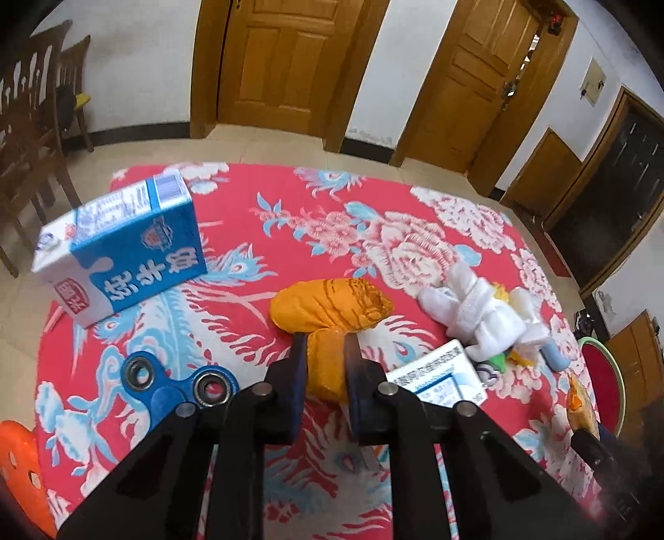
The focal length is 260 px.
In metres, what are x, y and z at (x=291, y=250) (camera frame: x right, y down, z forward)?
(-0.029, -0.018, 0.192)

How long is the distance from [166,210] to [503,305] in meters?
0.212

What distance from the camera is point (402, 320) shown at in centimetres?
17.7

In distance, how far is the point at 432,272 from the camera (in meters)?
0.217

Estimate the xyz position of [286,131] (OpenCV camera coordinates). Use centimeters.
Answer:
(-29.3, -99.4, 155.0)

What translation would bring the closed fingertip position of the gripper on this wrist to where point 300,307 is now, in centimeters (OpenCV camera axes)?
(-1.5, -1.8, 0.2)

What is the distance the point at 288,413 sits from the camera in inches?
2.72

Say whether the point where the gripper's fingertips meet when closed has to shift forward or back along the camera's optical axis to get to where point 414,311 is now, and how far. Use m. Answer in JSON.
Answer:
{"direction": "forward", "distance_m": 0.054}

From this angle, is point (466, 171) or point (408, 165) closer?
point (408, 165)

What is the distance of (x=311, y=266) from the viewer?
18.7cm

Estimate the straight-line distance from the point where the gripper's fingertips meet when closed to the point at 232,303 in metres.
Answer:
0.068

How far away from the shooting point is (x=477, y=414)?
6.1cm

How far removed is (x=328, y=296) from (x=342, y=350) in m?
0.031

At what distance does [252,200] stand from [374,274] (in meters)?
0.127

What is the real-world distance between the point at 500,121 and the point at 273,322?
91.37 inches

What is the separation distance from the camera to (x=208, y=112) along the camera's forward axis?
4.162 ft

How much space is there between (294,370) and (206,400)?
6.1cm

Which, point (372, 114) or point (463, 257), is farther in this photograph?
point (372, 114)

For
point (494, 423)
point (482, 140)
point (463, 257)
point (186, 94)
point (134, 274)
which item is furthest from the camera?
point (482, 140)

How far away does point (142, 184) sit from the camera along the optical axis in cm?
11.4

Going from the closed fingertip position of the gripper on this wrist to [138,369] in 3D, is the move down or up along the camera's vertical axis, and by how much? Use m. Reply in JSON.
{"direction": "down", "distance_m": 0.018}

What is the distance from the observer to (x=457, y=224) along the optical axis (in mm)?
283

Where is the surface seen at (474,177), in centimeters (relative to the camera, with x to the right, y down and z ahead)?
(128.0, -85.3, 185.6)

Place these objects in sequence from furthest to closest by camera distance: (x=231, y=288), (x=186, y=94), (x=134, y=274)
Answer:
(x=186, y=94)
(x=231, y=288)
(x=134, y=274)

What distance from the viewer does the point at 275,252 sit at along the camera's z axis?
0.188m

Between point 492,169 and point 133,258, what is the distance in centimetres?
228.6
